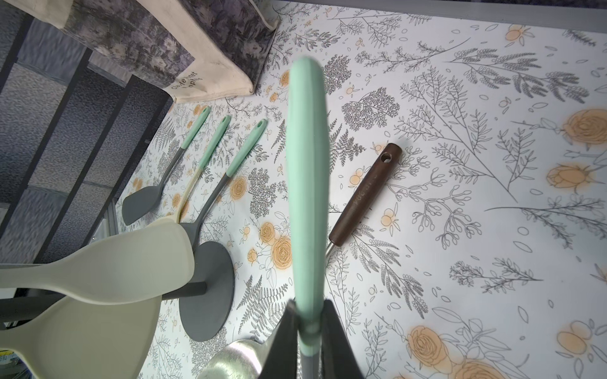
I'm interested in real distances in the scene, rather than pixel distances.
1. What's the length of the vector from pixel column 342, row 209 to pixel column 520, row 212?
0.154 m
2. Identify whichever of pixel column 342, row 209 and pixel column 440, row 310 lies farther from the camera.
pixel column 342, row 209
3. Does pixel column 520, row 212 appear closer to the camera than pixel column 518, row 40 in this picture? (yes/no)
yes
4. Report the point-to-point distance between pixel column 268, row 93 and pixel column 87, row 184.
0.678 m
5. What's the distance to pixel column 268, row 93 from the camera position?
0.392 m
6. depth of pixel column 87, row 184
0.656 m
